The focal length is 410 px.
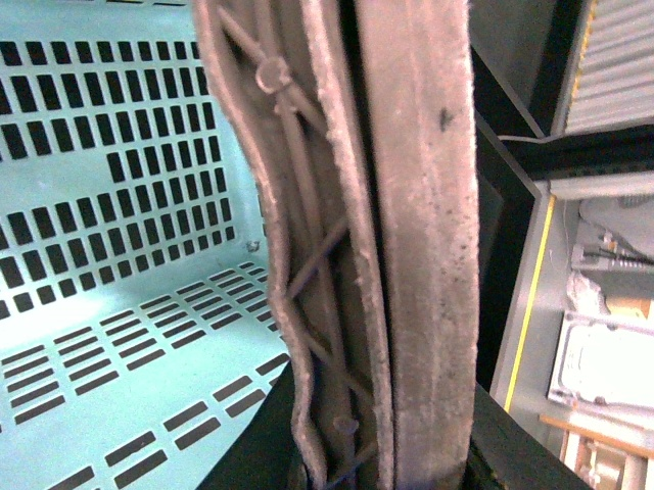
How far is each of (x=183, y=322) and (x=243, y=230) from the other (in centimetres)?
10.6

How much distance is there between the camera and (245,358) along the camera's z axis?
0.27 metres

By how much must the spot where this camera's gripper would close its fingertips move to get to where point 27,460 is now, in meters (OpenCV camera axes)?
(-0.161, 0.086, 0.103)

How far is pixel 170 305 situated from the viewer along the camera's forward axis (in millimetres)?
312

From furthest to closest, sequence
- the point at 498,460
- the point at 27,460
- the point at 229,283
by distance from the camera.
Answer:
1. the point at 229,283
2. the point at 27,460
3. the point at 498,460

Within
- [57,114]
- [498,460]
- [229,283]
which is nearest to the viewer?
[498,460]

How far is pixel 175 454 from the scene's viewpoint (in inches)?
8.15

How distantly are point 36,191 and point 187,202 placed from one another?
0.339ft

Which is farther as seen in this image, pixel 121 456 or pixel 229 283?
pixel 229 283

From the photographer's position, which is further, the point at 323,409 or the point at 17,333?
the point at 17,333

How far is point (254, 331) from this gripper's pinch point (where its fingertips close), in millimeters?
196

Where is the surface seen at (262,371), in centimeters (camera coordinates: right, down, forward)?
(-4.1, 7.6, 25.5)

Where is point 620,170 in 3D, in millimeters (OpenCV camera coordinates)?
(546, -146, 750)

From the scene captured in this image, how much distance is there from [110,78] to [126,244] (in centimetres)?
11.9

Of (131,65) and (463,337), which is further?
(131,65)

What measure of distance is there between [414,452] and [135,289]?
0.30 m

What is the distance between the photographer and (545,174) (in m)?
0.84

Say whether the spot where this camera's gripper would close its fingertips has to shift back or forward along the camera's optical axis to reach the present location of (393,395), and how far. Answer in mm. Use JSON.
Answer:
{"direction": "back", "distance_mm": 34}

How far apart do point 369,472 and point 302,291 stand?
3.4 cm

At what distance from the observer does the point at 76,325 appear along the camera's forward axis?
29.3cm

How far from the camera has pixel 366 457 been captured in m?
0.07

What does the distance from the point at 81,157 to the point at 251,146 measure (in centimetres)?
25.9

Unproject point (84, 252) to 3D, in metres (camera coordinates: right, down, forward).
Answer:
(-0.176, 0.002, 0.294)

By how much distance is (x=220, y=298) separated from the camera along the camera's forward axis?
0.32 meters

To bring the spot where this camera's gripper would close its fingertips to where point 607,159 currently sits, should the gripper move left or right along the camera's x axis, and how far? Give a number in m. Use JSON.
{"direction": "right", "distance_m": 0.518}

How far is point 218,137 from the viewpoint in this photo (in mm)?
336

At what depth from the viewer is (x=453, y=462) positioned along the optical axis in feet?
0.23
